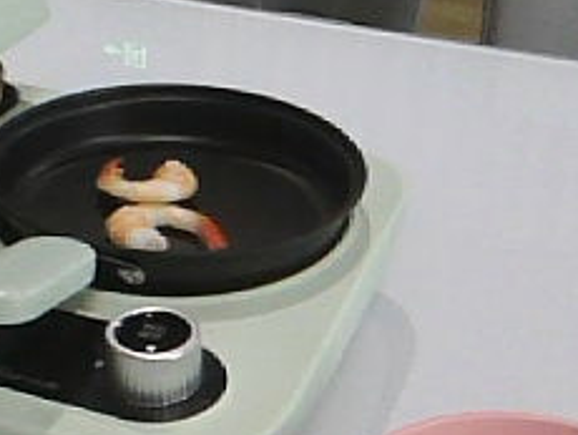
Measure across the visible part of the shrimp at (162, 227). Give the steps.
Actual size ≈ 4.7 cm
Edge pixels: (106, 227), (222, 227)
Apparent size = 222 - 106 = 116 px
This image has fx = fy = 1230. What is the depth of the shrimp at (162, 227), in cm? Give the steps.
Depth = focal length × actual size / apparent size = 1230 × 4.7 / 116 = 49.8 cm
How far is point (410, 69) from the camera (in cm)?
84.2
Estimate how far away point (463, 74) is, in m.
0.837
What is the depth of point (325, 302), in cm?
46.6
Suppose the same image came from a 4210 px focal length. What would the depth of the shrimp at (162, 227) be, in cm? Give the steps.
Depth = focal length × actual size / apparent size = 4210 × 4.7 / 116 = 170.6 cm
